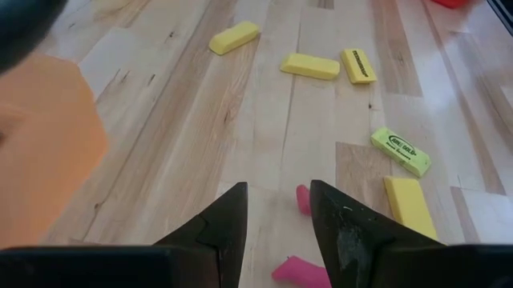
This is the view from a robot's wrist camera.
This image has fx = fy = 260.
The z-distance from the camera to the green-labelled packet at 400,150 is 0.212 meters.
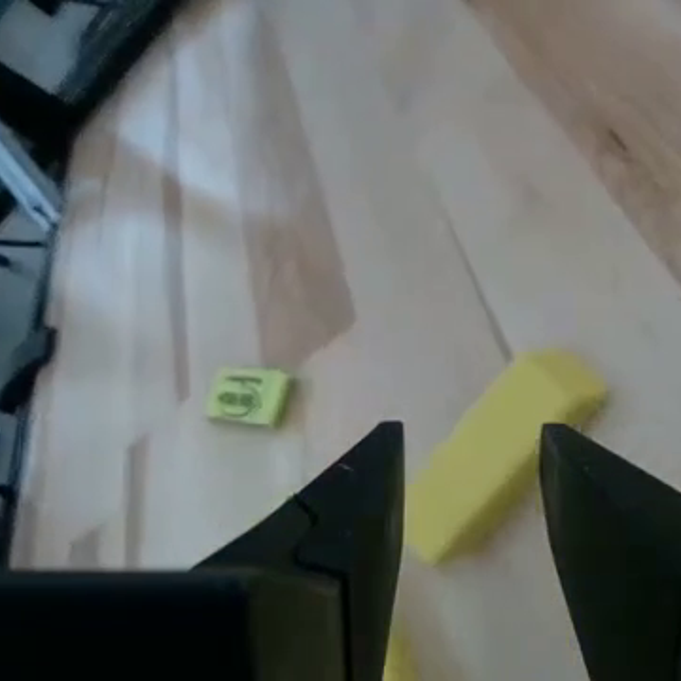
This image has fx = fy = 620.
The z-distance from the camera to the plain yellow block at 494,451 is 0.143 meters.
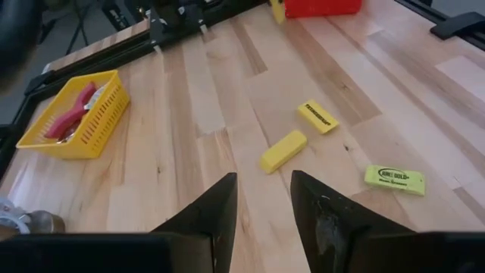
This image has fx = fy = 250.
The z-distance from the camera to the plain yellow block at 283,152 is 0.278 meters.
